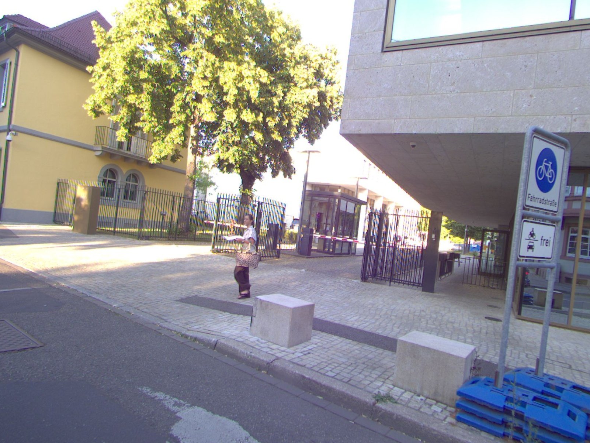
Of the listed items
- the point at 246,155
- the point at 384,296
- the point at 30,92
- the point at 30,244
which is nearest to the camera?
the point at 384,296

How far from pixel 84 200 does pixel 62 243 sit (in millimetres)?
3595

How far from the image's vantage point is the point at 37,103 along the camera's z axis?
17.5m

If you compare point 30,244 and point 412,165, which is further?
point 30,244

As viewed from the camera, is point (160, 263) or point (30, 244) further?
point (30, 244)

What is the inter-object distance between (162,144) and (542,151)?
17.8 m

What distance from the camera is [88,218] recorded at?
15.6 meters

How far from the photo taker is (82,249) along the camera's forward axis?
38.0 ft

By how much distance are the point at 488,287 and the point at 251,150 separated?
1457 centimetres

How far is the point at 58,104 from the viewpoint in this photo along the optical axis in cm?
1833

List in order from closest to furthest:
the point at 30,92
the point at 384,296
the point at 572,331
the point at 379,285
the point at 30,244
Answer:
the point at 572,331 → the point at 384,296 → the point at 379,285 → the point at 30,244 → the point at 30,92

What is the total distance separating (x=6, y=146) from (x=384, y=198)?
57853mm

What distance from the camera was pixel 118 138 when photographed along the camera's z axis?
21.1 meters

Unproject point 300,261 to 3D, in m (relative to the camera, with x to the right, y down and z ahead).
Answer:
(0.25, 1.51, 14.15)

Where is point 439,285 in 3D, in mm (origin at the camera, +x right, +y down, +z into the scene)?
(4712, 2011, 11535)

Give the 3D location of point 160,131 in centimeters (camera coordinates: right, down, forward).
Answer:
(-647, -420, 1820)

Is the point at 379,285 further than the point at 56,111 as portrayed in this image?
No

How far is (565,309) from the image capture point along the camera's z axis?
1029 centimetres

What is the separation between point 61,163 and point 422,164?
17.9 metres

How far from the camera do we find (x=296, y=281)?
31.1 feet

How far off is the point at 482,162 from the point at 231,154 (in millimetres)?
14508

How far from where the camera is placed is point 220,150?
19.6m

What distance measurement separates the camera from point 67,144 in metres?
18.8
